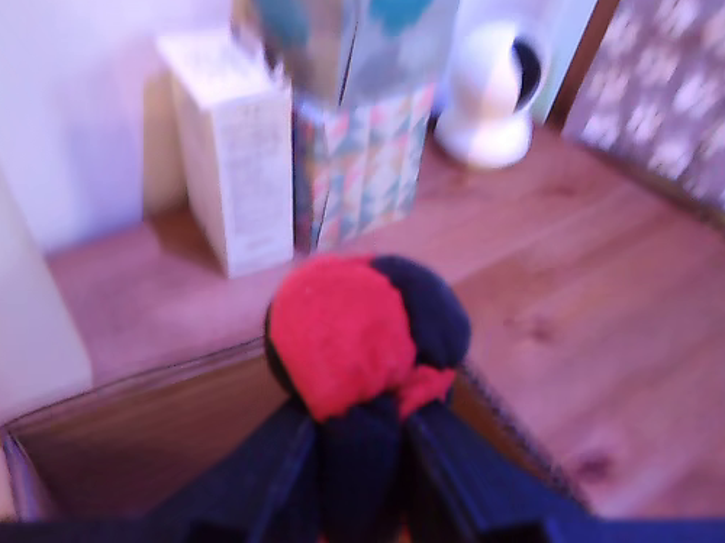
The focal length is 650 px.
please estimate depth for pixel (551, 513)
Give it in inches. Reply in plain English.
Pixel (551, 513) appears at a camera distance of 3.1in.
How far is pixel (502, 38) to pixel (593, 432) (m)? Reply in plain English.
distance from pixel (502, 38) to pixel (593, 432) is roughly 0.265m
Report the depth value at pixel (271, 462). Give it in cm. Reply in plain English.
The camera sees pixel (271, 462) at a depth of 9.2cm.
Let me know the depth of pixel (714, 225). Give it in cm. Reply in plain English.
The distance from the camera to pixel (714, 225) is 50.0cm.
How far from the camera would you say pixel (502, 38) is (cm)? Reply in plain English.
Relative to the camera, pixel (502, 38) sits at a depth of 45.4cm.
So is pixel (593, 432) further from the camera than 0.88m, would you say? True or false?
false
